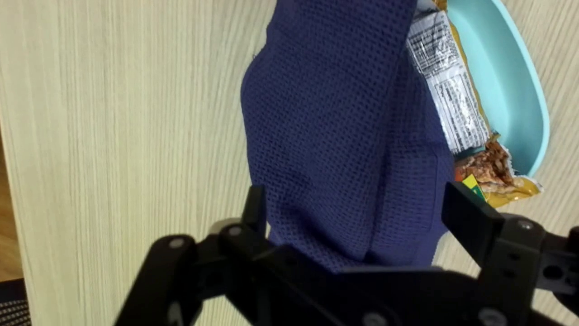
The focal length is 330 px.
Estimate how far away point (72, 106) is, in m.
0.356
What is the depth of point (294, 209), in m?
0.256
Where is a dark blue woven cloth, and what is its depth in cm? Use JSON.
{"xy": [350, 157], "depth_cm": 21.4}
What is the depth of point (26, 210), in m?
0.428
